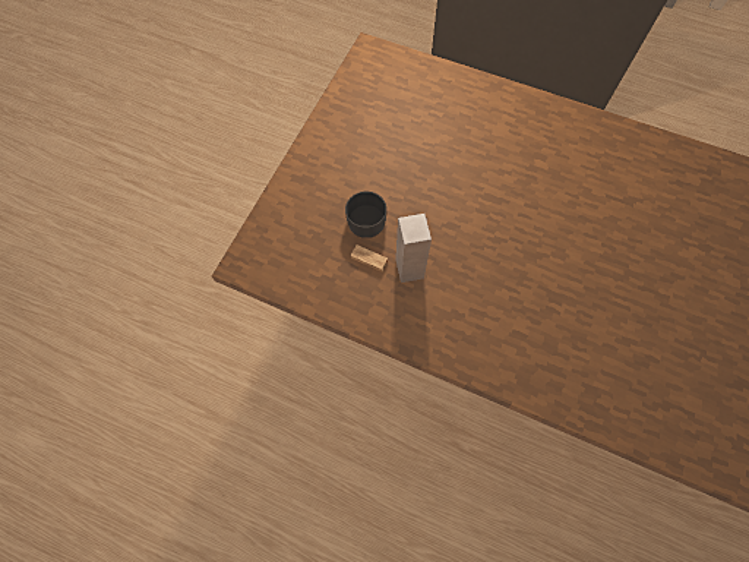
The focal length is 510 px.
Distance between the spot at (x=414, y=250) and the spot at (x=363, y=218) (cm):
21.5 centimeters
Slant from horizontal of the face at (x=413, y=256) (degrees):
90°
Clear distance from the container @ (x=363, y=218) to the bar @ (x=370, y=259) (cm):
2.3 centimeters
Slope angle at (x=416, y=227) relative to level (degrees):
0°
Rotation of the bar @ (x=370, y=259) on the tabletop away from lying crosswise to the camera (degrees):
27°
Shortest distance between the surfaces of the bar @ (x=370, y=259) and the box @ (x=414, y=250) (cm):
1.7 centimeters
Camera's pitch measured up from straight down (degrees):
22°
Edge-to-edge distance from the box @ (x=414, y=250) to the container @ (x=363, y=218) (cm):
6.4 centimeters
